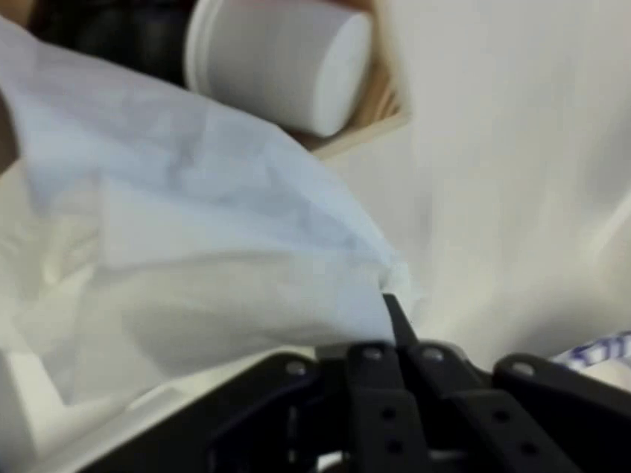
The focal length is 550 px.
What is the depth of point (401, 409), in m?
0.10
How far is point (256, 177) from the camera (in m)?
0.14
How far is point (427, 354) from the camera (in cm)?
12.7
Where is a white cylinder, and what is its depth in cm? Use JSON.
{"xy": [265, 64], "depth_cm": 16.1}
